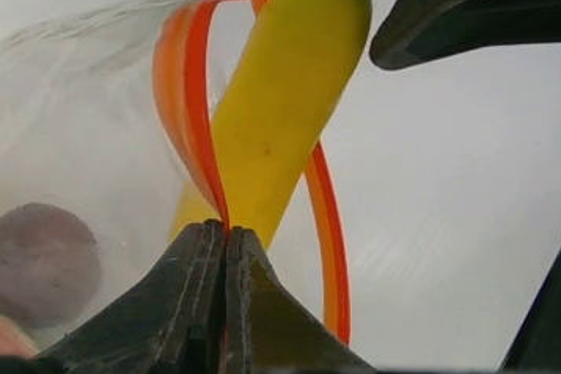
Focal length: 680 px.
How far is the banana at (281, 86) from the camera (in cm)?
18.0
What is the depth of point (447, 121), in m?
0.48
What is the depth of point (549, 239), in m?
0.46
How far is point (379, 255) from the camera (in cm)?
41.6
